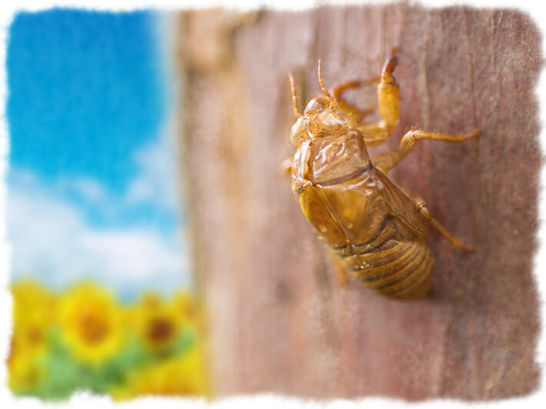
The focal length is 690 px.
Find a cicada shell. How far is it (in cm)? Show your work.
Location: (364, 189)
Edge pixels: (320, 69), (403, 297)
Apparent size = √((403 - 320)² + (297 - 69)²) = 243 px
Real size ≈ 3.3 cm
Distance = focal length · real size / apparent size = 690 · 3.3 / 243 = 9.4 cm
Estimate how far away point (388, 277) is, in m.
0.093
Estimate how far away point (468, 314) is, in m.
0.094
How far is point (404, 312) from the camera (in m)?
0.099
